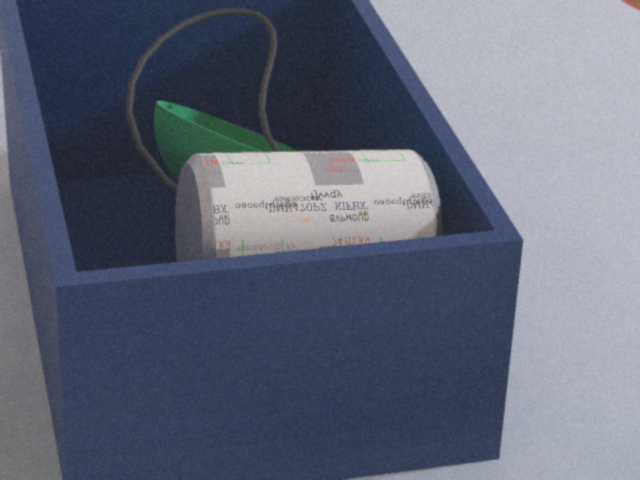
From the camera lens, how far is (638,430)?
83.0cm

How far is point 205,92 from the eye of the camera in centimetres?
100.1

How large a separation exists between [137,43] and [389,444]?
307 mm

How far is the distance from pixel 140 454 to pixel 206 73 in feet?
1.00

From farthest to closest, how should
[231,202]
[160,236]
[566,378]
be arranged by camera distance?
[160,236] → [566,378] → [231,202]

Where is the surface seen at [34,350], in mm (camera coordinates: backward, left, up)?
(-870, 143, -55)

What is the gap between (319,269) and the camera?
72.8 cm

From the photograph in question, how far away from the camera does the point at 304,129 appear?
3.376ft

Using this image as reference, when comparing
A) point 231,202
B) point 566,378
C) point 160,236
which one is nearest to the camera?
point 231,202

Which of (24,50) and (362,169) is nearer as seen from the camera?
(362,169)

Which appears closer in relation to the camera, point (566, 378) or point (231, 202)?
point (231, 202)

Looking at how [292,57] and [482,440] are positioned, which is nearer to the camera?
[482,440]

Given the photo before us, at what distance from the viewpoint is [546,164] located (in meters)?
1.05

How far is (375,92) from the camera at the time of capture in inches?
36.46

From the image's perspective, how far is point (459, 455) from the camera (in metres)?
0.80

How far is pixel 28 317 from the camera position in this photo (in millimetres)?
895

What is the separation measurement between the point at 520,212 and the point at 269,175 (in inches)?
10.73

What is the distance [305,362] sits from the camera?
0.75 meters

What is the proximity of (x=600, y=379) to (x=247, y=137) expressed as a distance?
0.24 metres

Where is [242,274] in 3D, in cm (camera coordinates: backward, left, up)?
(-72.0, 3.2, -1.4)

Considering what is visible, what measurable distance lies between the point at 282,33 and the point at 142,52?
81 millimetres

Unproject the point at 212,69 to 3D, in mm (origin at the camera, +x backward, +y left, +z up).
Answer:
(-994, 62, 98)

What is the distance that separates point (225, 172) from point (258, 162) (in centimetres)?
1.8
